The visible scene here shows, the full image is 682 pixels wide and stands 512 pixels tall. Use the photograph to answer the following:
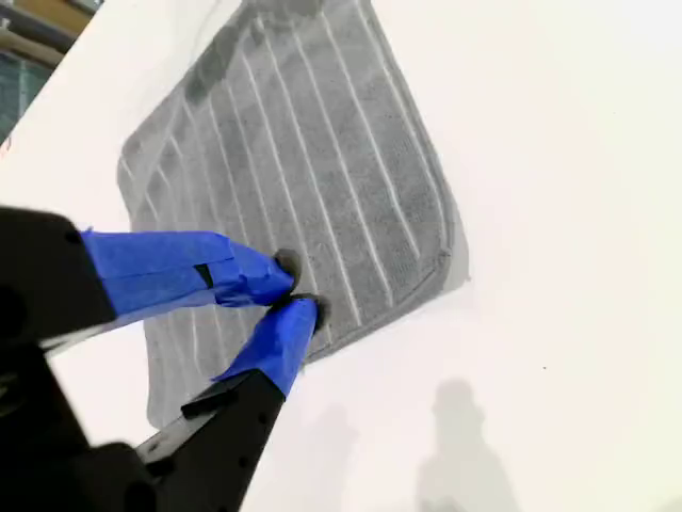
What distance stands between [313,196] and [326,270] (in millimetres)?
55

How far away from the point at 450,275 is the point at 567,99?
10.3 centimetres

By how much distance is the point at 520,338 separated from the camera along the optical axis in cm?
22.9

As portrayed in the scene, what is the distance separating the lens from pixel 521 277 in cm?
23.3

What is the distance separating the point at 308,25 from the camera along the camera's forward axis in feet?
1.20

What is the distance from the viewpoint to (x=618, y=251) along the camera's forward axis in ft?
0.69

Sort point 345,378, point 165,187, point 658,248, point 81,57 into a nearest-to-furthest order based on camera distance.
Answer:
1. point 658,248
2. point 345,378
3. point 165,187
4. point 81,57

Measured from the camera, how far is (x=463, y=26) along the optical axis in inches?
11.04

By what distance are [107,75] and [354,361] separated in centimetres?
53.6

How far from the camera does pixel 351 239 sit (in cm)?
30.1

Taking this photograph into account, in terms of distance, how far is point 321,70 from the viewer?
34.8 centimetres

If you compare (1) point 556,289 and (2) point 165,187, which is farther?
(2) point 165,187

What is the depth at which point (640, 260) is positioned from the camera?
20.4 cm

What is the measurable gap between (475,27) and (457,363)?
18.7 cm

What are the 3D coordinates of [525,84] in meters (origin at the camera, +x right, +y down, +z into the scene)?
(0.093, -0.088, 0.250)

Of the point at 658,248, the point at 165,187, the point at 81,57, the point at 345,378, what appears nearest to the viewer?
the point at 658,248

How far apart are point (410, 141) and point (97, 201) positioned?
42.9 centimetres

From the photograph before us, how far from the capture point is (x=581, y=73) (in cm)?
23.3

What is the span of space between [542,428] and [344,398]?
11.4cm

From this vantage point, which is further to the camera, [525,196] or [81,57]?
[81,57]

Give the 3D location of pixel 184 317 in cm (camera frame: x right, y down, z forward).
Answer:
(-13.1, 5.1, 39.6)

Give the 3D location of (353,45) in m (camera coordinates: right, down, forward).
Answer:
(0.006, -0.144, 0.332)

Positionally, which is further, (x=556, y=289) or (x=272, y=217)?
(x=272, y=217)
